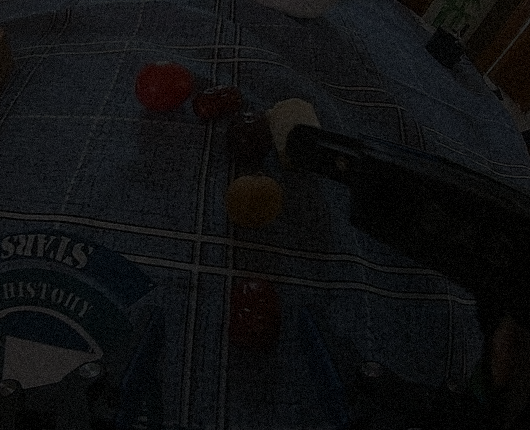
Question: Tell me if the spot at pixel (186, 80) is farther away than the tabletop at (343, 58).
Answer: no

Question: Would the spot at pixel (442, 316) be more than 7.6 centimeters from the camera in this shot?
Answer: yes

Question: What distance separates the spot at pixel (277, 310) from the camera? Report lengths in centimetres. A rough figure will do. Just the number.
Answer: 12

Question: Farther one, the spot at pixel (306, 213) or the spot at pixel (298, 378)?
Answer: spot at pixel (306, 213)

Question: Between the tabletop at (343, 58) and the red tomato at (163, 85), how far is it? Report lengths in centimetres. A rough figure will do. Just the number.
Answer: 17

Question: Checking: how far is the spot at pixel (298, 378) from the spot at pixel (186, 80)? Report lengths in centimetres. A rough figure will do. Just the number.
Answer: 17

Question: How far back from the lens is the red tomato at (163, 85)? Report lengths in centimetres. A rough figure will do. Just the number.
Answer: 15

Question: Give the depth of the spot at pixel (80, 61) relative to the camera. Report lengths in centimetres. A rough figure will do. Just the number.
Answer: 17

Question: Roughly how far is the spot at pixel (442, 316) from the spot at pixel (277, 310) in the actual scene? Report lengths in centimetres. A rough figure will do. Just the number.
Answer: 11

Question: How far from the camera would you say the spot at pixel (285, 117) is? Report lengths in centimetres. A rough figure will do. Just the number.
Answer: 16

